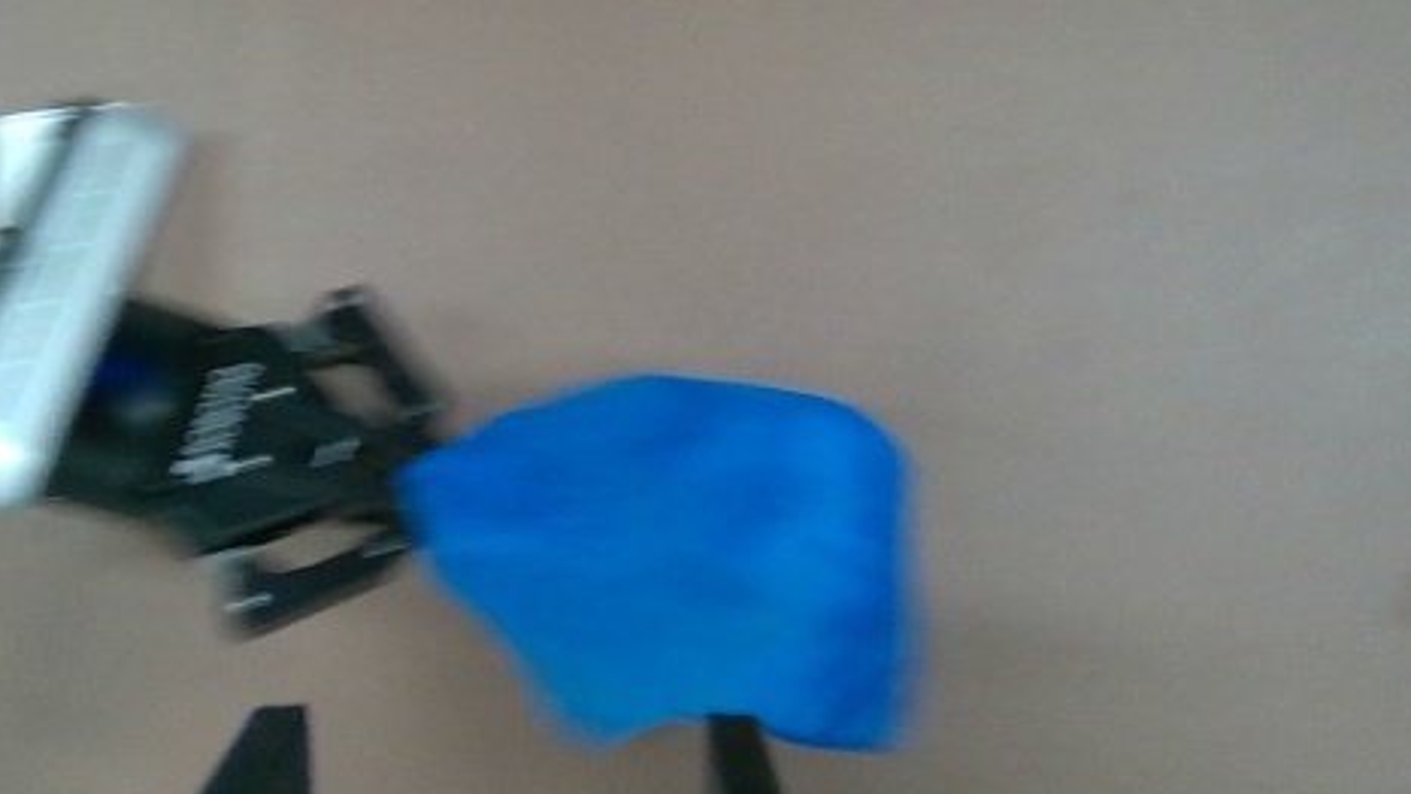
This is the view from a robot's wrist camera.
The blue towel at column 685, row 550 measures 16.9 cm across.
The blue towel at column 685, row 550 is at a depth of 39.1 cm.
